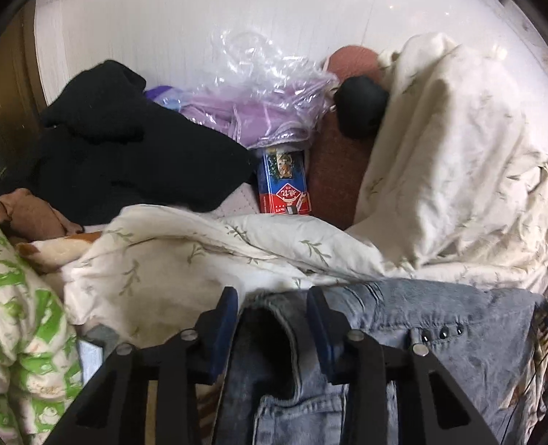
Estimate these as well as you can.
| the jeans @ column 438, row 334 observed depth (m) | 0.15 |
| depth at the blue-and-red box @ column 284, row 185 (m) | 0.26 |
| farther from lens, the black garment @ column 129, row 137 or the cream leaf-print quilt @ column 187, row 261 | black garment |
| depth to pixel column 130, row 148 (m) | 0.17 |
